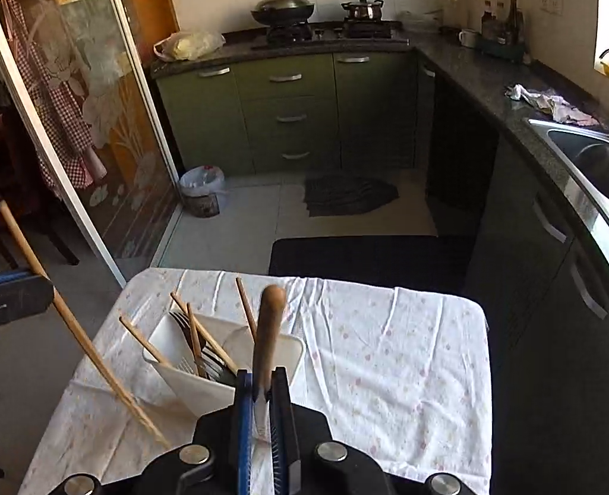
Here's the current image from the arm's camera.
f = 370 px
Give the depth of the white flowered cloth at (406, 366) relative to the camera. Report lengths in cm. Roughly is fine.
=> About 45 cm
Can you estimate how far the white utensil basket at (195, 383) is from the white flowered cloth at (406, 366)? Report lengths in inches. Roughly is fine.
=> About 11 in
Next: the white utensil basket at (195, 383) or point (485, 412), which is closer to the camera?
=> The white utensil basket at (195, 383)
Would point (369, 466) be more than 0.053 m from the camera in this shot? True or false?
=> True
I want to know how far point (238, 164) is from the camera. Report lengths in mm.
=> About 1989 mm
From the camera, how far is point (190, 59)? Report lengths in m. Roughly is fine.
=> About 1.60 m
